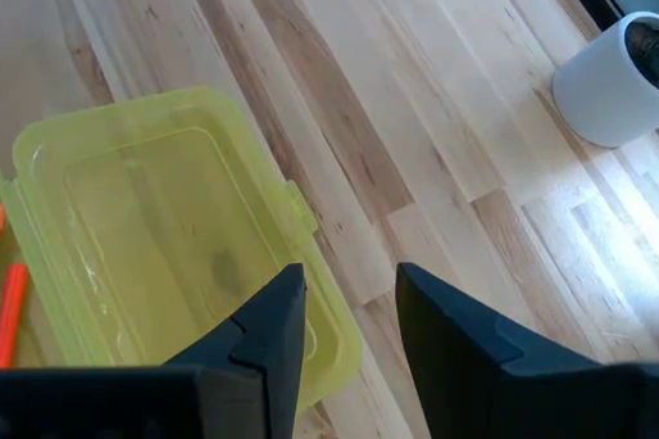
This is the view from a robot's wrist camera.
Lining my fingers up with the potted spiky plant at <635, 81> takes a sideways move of 24.8 cm to the right.
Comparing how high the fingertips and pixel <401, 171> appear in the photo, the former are lower.
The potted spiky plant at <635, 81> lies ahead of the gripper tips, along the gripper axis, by 25.7 cm.
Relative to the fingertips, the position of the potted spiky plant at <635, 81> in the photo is higher.
